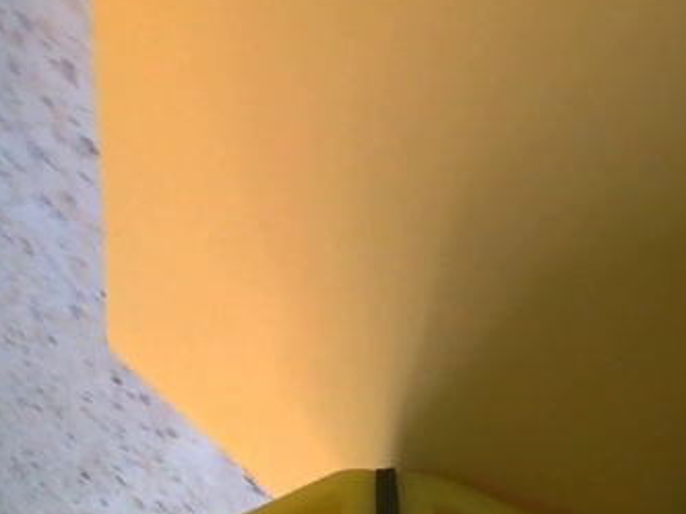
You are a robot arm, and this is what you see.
> How far is the orange sheet near (499,62) from the spot at pixel (168,213)?
roughly 0.062 meters
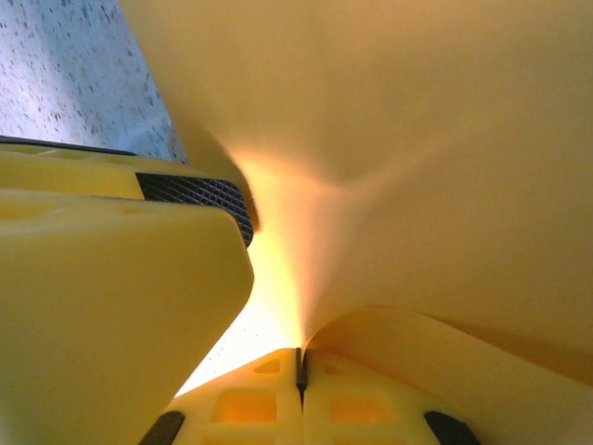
> How far is the paper near (424,135) from the spot at pixel (219,130)?
roughly 0.045 meters
